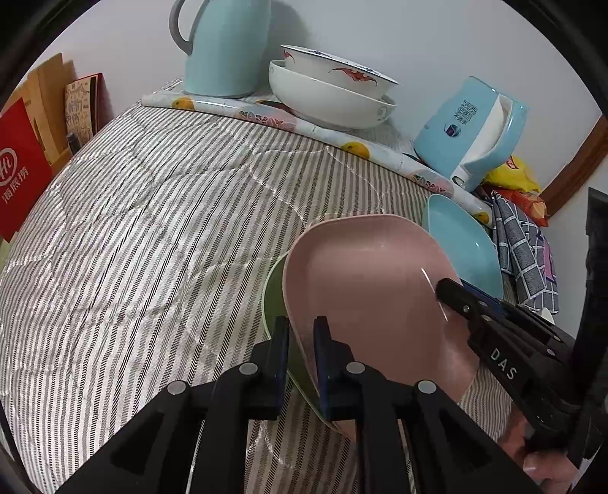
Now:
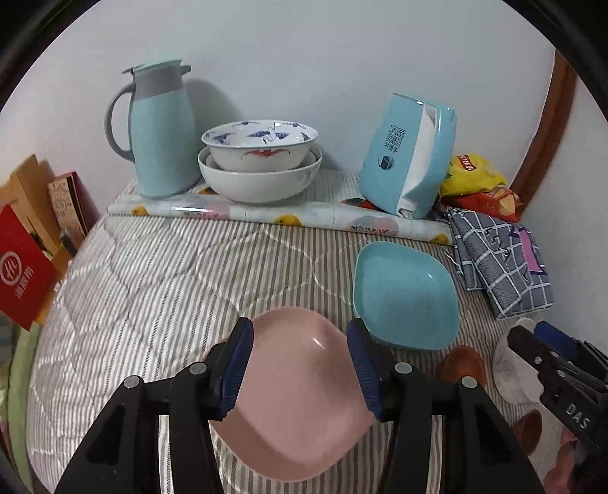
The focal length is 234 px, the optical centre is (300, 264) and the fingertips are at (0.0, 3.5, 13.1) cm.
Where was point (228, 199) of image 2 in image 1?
[295, 112]
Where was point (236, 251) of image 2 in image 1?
[300, 161]
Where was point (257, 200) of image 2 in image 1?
[329, 120]
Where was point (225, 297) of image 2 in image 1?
[286, 202]
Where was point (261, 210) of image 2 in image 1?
[330, 131]
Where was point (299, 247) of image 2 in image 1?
[365, 177]
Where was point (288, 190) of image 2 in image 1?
[363, 121]
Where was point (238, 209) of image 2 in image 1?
[306, 123]
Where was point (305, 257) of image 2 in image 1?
[372, 189]
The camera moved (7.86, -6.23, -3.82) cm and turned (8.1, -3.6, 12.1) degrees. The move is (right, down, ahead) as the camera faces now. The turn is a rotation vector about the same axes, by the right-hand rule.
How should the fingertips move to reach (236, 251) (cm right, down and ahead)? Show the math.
In image 1: (300, 161)
Lens distortion: small
Without the rotation = (300, 161) rotated by (-8.1, 3.6, -12.1) degrees = (297, 199)
Parallax in x = 297 - 236 = 61 px
Pixels from centre = 297 - 300 = -3 px
Depth = (focal length * move right - pixels from centre * move ahead) / parallax = (234 * 7.86 - (-3) * (-3.82)) / 61 = (1839.24 - 11.46) / 61 = 1827.78 / 61 = 30.0 cm
Right of the camera ≈ -8.4 cm
Down from the camera ≈ -1.7 cm
From the fingertips = (right, down, depth) - fingertips = (-8.4, -1.7, 30.0) - (0.0, 3.5, 13.1) = (-8.4, -5.2, 16.9) cm
Would the fingertips close on that exact spot? no
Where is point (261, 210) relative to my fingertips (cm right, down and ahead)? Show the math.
In image 1: (330, 131)
Lens distortion: large, but it has little effect on this depth
Without the rotation = (330, 131) rotated by (-8.1, 3.6, -12.1) degrees = (319, 166)
Parallax in x = 319 - 261 = 58 px
Pixels from centre = 319 - 300 = 19 px
Depth = (focal length * move right - pixels from centre * move ahead) / parallax = (234 * 7.86 - 19 * (-3.82)) / 58 = (1839.24 - (-72.58)) / 58 = 1911.82 / 58 = 33.0 cm
Right of the camera ≈ -5.6 cm
Down from the camera ≈ -7.8 cm
From the fingertips = (right, down, depth) - fingertips = (-5.6, -7.8, 33.0) - (0.0, 3.5, 13.1) = (-5.6, -11.3, 19.9) cm
Would the fingertips close on that exact spot? no
